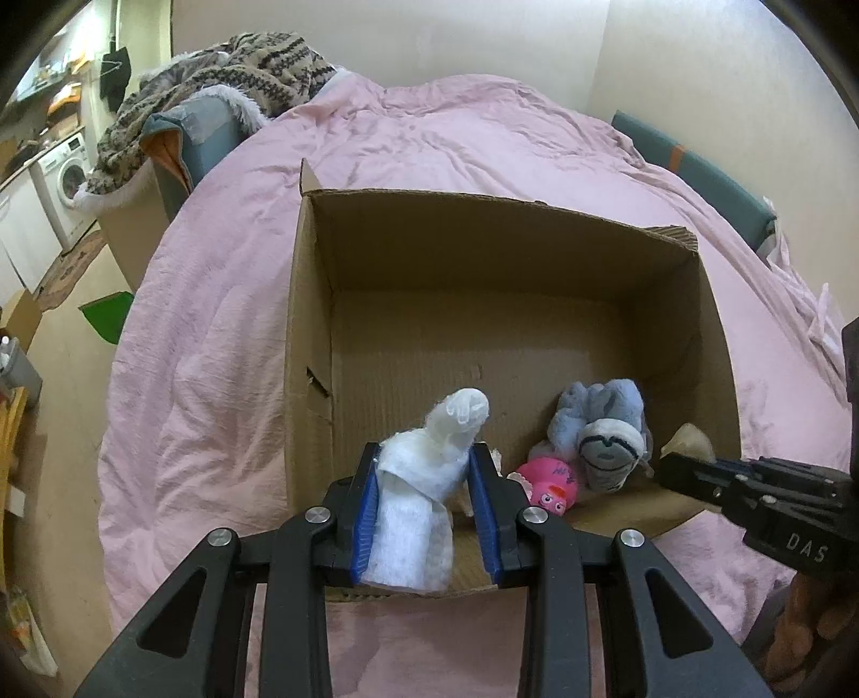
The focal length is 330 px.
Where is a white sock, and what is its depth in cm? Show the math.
Position in the image: (423, 483)
Edges: (375, 476), (453, 494)
Span in the image = √((453 - 375)² + (494 - 476)²) = 80 px
True span ≈ 2.6 cm
Distance from the camera = focal length × true span / span in the image = 330 × 2.6 / 80 = 10.7 cm
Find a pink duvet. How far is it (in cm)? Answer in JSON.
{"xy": [204, 333], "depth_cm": 25.0}
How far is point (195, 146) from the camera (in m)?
0.29
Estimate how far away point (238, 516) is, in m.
0.17
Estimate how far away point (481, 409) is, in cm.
10.2
